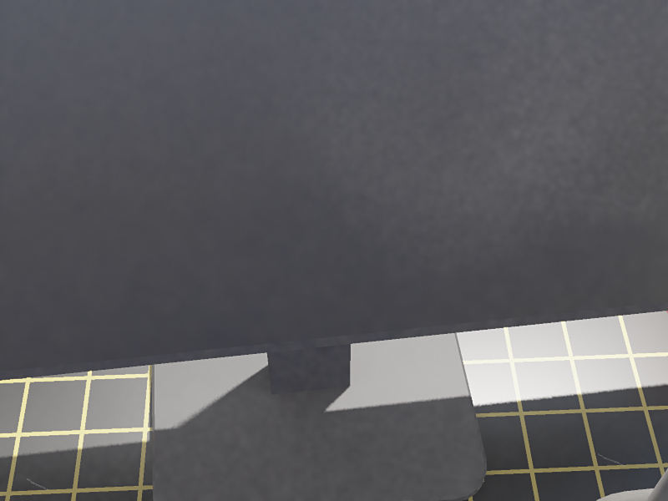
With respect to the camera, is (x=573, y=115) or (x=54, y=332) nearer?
(x=573, y=115)

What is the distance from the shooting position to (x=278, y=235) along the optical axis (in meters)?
0.54

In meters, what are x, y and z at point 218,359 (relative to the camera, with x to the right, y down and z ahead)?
(-0.082, 0.077, 0.706)

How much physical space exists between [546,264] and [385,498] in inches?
7.26

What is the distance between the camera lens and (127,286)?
0.56 metres

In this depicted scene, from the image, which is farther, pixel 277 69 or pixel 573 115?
pixel 573 115

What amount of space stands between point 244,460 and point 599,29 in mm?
363

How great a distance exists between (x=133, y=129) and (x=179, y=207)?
6.0 centimetres

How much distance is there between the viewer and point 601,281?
611 mm

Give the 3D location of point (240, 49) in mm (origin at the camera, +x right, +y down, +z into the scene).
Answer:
(-41, -89, 438)

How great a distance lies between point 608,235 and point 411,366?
187mm

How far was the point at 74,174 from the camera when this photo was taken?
0.48m

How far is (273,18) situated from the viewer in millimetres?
427

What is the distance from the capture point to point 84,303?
0.57m

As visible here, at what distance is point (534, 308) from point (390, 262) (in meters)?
0.11

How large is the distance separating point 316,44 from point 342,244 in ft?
0.47

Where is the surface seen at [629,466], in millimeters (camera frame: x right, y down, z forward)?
(197, 144, 663)

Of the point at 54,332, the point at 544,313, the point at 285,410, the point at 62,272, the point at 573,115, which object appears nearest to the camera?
the point at 573,115

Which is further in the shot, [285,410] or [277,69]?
[285,410]

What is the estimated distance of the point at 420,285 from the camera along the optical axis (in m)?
0.59

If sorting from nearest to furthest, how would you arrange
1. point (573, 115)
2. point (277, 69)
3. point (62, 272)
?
1. point (277, 69)
2. point (573, 115)
3. point (62, 272)

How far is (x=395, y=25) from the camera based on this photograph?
437 mm

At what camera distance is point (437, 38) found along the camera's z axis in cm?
44.6
